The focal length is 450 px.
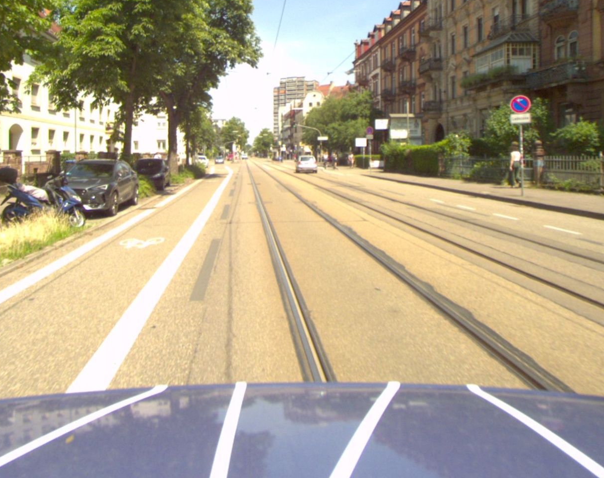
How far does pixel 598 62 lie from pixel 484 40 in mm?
11069

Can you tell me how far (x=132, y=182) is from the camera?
543 inches

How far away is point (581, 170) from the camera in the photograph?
56.2ft

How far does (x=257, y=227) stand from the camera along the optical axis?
33.4 ft

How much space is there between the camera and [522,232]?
9.90m

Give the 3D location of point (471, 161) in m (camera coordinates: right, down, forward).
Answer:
(9.74, -4.73, 27.86)

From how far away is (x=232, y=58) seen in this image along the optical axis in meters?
24.8

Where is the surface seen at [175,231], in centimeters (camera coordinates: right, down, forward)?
(-292, -18, 1006)

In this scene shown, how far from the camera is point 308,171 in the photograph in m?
35.6

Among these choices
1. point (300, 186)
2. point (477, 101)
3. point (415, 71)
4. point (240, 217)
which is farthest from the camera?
point (415, 71)

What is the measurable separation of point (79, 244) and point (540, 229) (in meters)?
9.57

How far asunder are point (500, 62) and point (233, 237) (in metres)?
25.6

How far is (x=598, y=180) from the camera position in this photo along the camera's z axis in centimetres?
1696

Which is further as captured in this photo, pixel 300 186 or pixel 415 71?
pixel 415 71

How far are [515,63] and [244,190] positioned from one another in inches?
738

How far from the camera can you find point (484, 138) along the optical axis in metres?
27.7

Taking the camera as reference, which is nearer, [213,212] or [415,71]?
[213,212]

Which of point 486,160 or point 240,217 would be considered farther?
point 486,160

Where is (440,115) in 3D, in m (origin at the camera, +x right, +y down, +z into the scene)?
(12.03, -11.06, 40.84)

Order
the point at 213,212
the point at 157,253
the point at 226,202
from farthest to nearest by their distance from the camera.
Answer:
the point at 226,202 > the point at 213,212 > the point at 157,253

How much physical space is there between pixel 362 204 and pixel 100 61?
34.0 ft

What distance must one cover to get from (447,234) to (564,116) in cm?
2192

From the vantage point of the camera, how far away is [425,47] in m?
43.3
